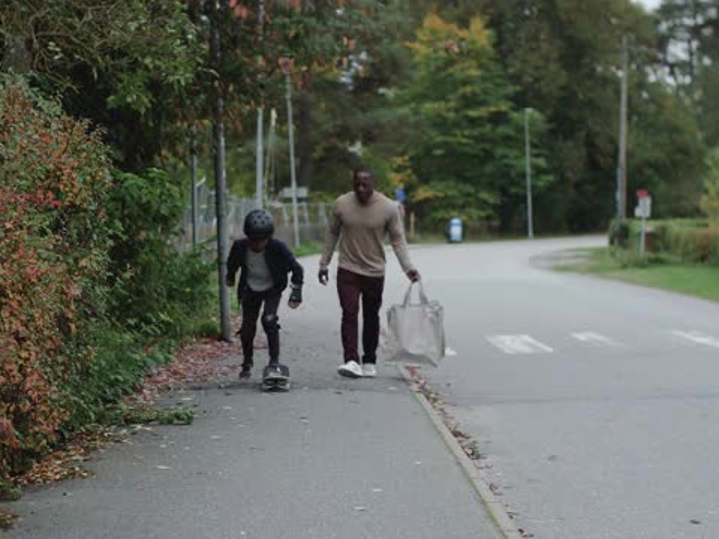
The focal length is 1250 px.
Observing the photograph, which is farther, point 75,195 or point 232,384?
point 232,384

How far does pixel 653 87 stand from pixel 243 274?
72.3 metres

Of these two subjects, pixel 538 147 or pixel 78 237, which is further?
pixel 538 147

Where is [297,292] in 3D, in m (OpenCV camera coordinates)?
(-0.54, 0.20, 10.82)

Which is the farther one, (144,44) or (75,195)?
(144,44)

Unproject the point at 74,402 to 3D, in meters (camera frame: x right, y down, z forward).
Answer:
(-1.75, 0.81, 7.63)

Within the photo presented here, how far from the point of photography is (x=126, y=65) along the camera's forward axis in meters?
10.5

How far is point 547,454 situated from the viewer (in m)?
8.39

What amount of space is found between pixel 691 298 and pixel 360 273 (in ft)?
55.7

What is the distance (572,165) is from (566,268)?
3730 cm

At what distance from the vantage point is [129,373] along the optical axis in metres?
9.46

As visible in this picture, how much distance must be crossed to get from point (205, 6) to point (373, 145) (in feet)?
156

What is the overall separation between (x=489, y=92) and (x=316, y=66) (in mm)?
63724

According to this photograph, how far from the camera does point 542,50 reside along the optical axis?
75.5 meters

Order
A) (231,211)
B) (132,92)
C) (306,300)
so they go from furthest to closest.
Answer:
1. (231,211)
2. (306,300)
3. (132,92)

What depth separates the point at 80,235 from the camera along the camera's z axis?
25.2 feet

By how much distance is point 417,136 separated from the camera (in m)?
62.2

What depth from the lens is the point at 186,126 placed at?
12720 millimetres

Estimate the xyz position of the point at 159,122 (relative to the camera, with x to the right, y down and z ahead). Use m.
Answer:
(-1.96, -1.44, 12.16)

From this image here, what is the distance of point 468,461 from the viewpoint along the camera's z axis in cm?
770

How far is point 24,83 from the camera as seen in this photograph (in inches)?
296

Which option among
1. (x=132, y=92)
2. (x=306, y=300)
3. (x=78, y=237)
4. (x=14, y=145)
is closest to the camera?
(x=14, y=145)

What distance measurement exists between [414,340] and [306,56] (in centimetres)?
384
